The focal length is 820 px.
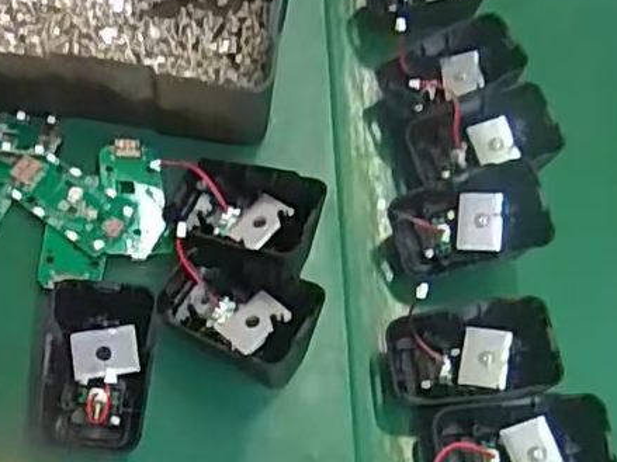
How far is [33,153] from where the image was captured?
0.396 m

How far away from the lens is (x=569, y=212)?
881mm

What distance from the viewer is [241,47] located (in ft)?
1.463

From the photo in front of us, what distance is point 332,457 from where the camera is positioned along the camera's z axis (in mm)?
351

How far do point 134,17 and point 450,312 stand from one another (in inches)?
8.90

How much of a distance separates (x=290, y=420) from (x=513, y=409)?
96 mm

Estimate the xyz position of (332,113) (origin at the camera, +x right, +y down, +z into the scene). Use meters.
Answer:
(0.011, -0.060, 0.438)

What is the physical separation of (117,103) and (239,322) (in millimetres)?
127

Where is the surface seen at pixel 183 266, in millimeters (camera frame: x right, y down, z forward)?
(-55, 16, 358)

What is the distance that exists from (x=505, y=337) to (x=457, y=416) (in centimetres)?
4.3

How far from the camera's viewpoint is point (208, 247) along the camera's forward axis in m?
0.356

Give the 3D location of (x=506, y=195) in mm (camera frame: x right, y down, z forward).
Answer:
(93, -15, 403)

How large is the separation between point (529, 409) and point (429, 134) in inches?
5.95

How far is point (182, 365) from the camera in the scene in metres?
0.347

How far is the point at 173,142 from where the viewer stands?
422mm

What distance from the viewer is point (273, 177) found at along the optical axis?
15.04 inches

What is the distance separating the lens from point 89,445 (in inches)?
13.04
